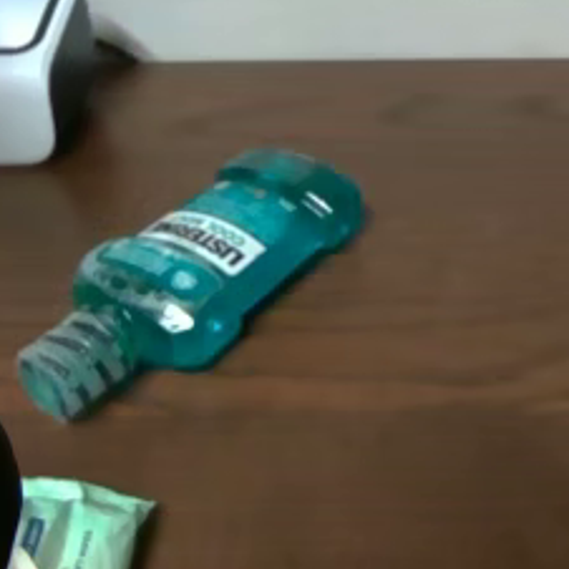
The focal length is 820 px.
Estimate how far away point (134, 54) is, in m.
0.611
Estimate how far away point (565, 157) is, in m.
0.496
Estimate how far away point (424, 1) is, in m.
0.588
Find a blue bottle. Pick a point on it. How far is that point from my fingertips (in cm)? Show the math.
Where the fingertips would meet: pixel (406, 479), depth ~ 9.5 cm
Blue bottle: pixel (172, 283), depth ~ 33.5 cm
Forward = object depth - fingertip depth = 33.5 - 9.5 = 24.0 cm
Right of the fingertips ~ -9.6 cm
Down from the fingertips ~ 0.8 cm
Straight-line distance = sqrt(forward**2 + right**2 + down**2) = sqrt(24.0**2 + (-9.6)**2 + 0.8**2) = 25.9 cm
